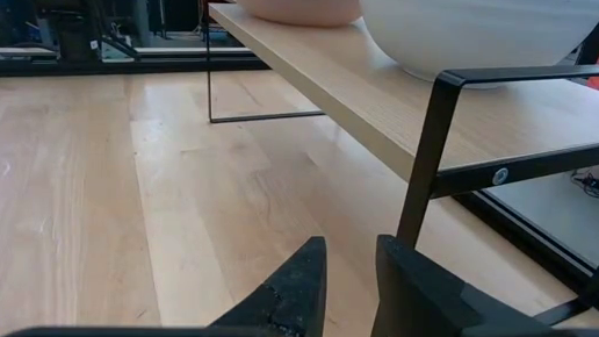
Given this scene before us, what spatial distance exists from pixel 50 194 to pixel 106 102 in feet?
0.769

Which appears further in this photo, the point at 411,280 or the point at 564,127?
the point at 564,127

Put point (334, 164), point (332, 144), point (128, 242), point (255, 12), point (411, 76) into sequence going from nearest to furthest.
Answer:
1. point (411, 76)
2. point (128, 242)
3. point (255, 12)
4. point (334, 164)
5. point (332, 144)

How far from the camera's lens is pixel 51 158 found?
1.299ft

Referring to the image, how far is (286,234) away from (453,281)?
0.827 ft

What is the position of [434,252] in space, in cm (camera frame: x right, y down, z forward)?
(11.6, 7.2, 31.4)

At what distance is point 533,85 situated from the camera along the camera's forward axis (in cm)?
24.5

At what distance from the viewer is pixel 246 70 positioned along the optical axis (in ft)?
2.420

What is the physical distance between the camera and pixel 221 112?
21.49 inches

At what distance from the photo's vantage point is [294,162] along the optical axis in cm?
43.4

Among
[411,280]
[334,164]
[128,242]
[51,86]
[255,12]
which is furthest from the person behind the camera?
[51,86]

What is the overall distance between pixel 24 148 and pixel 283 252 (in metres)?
0.313

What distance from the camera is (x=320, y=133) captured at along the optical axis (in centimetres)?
51.0

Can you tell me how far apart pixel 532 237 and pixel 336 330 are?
0.681ft

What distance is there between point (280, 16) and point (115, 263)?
0.811 feet

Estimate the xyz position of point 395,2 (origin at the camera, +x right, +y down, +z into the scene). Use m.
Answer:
(0.053, -0.091, 0.209)

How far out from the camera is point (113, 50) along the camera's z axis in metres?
0.677

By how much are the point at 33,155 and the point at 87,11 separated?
0.324 meters

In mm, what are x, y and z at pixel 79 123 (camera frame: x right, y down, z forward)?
(-272, -55, 474)

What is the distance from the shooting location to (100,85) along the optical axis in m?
0.602

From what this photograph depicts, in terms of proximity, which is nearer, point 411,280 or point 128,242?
point 411,280

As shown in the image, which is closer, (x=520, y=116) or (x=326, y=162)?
(x=520, y=116)

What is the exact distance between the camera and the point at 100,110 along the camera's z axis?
0.512 metres
